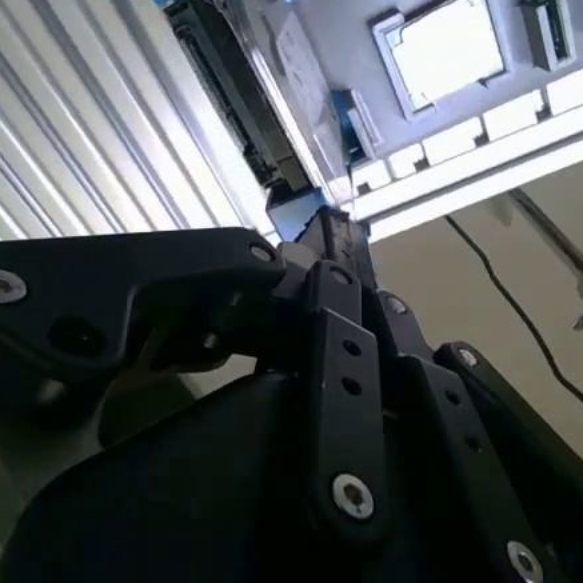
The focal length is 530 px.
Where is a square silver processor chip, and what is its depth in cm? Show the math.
Position in the image: (439, 52)
Edge pixels: (389, 73), (493, 25)
Size in the image = sqrt((493 - 389)**2 + (73 - 25)**2) = 115 px
Actual size ~ 6.0 cm
Depth = focal length * actual size / size in the image = 530 * 6.0 / 115 = 27.7 cm
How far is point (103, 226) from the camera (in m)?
0.36
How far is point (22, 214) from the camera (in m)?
0.36
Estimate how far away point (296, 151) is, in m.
0.17
